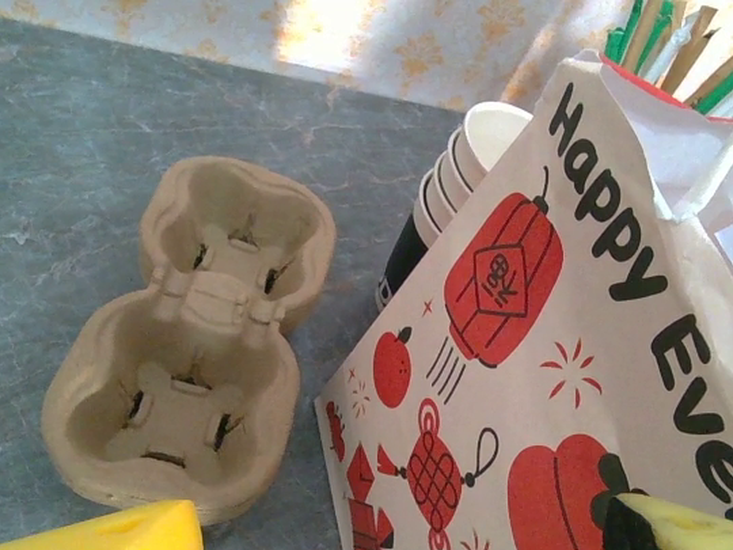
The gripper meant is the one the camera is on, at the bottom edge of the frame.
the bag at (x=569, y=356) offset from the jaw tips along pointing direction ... 7.2 centimetres.
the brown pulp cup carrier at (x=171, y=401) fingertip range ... 22.6 centimetres.
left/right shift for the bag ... 5.1 centimetres to the right.
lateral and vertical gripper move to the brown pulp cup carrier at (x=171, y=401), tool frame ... 12.2 centimetres to the left; 8.8 centimetres down.
